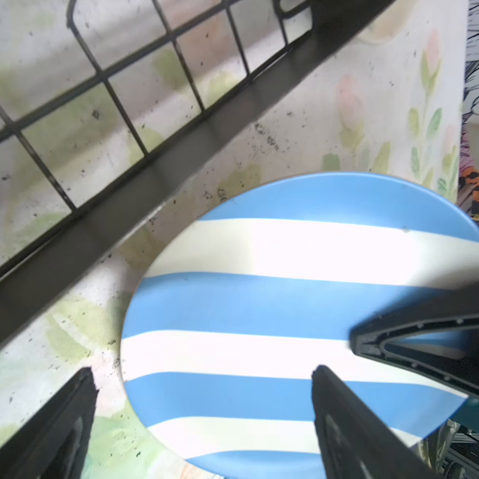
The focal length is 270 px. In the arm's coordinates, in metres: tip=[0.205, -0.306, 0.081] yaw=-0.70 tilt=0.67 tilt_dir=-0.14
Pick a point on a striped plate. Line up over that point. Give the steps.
Striped plate: at (327, 248)
Going straight down, the gripper lands at: (148, 329)
Gap right in the image ≈ 0.071 m
Gap up in the image ≈ 0.039 m
Image right, in the arm's axes = (cos(yaw), sin(yaw)) = (cos(-0.70), sin(-0.70)) = (0.765, -0.644)
Image up, in the arm's axes = (-sin(yaw), cos(yaw)) = (0.644, 0.765)
Move = gap right × image right + gap up × image up = 0.071 × (0.765, -0.644) + 0.039 × (0.644, 0.765) = (0.079, -0.016) m
Target = tip + move = (0.205, -0.306) + (0.079, -0.016) = (0.284, -0.322) m
Distance to move = √(0.079² + (-0.016)²) = 0.081 m
Lined up to begin with (within 0.02 m)? 0.081 ≥ 0.02, so no
